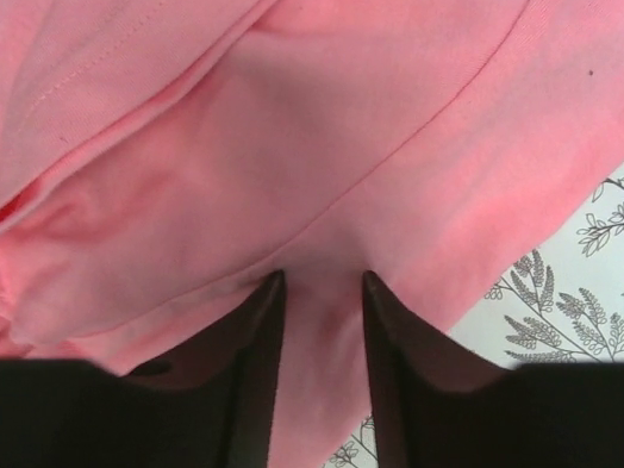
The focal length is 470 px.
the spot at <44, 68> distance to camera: 0.119 m
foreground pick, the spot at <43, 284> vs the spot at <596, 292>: the spot at <43, 284>
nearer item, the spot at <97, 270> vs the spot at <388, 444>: the spot at <388, 444>
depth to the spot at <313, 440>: 0.165 m
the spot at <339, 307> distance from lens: 0.150 m
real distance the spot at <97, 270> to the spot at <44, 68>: 0.054 m
